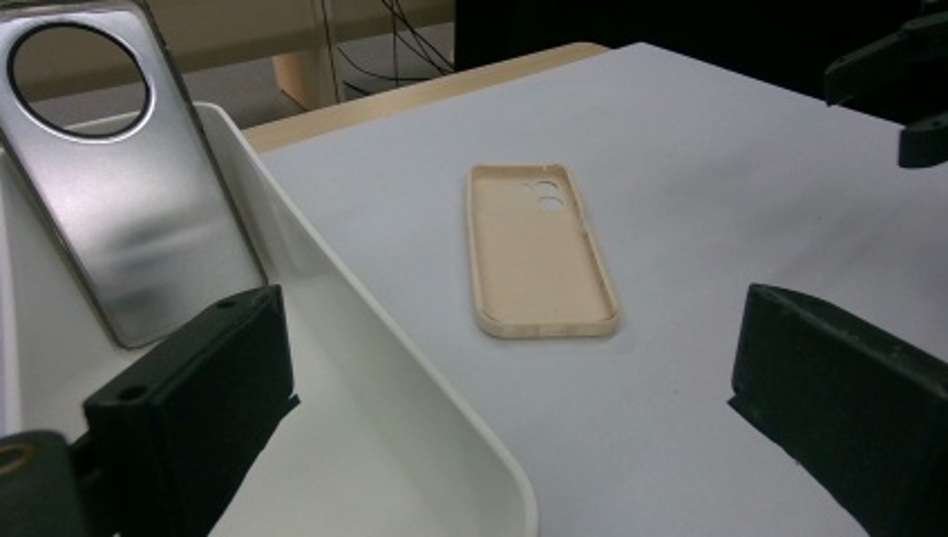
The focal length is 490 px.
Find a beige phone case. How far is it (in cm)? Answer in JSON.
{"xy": [539, 247], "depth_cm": 32.2}
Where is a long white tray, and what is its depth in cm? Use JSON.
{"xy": [370, 359], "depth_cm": 18.1}
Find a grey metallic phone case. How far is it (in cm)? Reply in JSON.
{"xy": [121, 195], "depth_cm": 23.9}
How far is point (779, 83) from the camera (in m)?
0.998
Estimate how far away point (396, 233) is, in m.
0.331
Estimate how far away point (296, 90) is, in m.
1.959
